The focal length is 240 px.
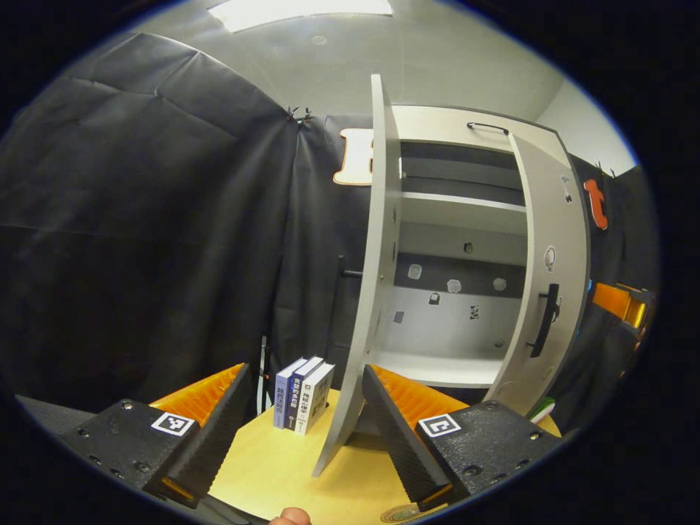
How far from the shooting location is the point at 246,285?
676 mm

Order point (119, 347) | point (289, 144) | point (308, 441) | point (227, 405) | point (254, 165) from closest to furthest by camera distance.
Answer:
point (227, 405) → point (119, 347) → point (308, 441) → point (254, 165) → point (289, 144)

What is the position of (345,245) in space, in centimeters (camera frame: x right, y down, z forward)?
(-1.7, -7.3, 86.9)

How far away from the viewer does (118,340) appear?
0.887ft

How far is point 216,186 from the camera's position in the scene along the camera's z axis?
20.33 inches

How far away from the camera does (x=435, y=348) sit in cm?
67.7

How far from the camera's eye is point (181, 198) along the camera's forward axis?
41.8 centimetres

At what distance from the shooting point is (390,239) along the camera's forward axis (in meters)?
0.305

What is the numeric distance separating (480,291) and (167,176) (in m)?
0.920

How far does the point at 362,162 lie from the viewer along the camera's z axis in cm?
82.1

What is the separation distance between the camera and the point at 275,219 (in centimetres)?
80.9

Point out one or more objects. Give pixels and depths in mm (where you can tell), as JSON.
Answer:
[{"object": "round coaster", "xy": [402, 514]}, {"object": "grey cabinet", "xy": [450, 321], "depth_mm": 672}, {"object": "wooden table", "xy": [281, 473]}]

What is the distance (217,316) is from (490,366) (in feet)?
2.607

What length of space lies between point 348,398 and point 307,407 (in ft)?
1.360

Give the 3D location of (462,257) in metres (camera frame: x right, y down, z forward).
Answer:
(0.357, -0.018, 0.675)

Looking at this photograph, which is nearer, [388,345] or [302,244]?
[388,345]

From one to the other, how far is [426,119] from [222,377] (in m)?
0.661

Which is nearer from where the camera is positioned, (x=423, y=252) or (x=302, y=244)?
(x=423, y=252)
